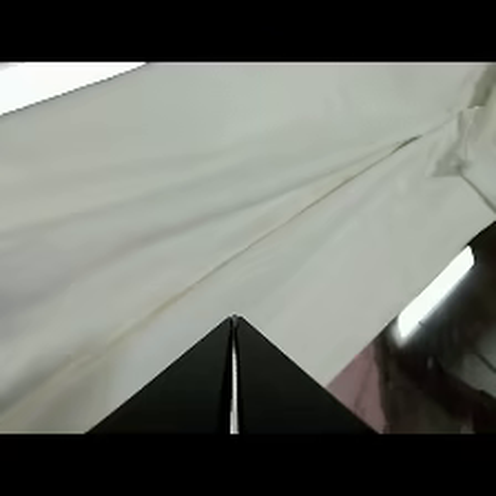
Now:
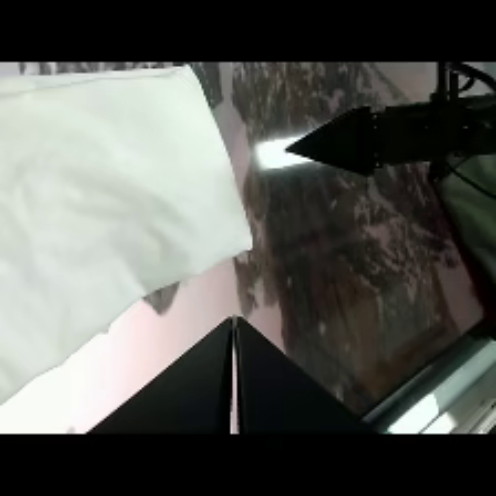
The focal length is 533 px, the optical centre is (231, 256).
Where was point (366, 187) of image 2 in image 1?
out of view
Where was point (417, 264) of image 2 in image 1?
out of view
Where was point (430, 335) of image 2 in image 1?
out of view
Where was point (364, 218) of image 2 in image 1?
out of view
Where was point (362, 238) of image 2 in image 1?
out of view
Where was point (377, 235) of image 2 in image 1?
out of view
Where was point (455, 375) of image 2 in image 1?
out of view
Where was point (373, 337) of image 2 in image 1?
out of view
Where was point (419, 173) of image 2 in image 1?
out of view
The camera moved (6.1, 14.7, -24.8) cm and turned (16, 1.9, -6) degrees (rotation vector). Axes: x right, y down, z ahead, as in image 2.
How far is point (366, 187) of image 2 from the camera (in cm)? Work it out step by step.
In image 1: out of view, so can't triangulate
Depth by eye ≈ 73.5 cm
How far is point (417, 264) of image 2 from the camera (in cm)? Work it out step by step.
In image 1: out of view, so can't triangulate
Depth by eye ≈ 79.7 cm
